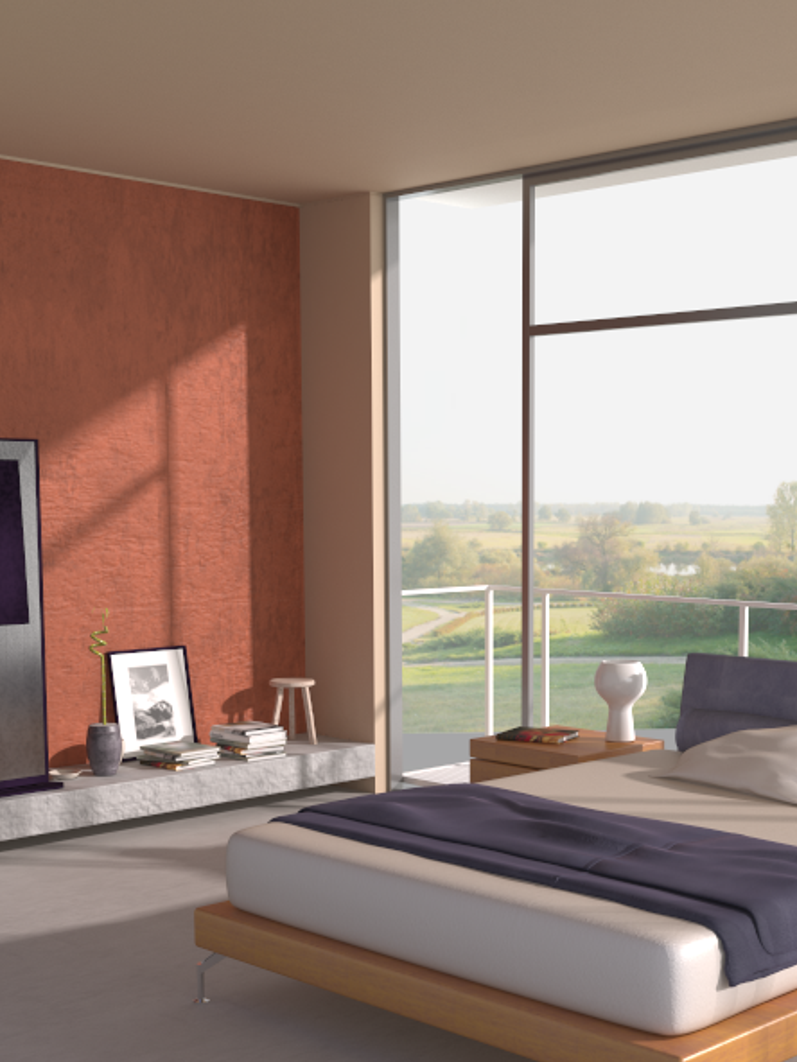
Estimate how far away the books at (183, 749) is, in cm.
789.7
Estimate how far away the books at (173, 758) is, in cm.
789.7
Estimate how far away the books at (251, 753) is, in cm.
817.8
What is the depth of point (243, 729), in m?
8.154
